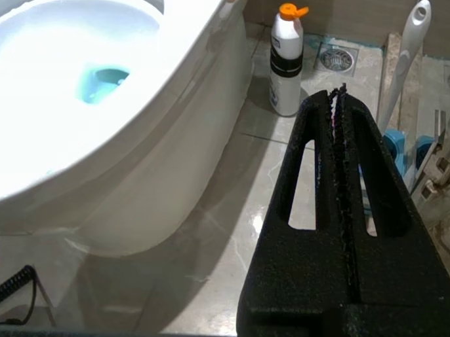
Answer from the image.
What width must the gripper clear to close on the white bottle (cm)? ~6.4 cm
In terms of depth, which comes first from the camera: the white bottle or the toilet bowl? the toilet bowl
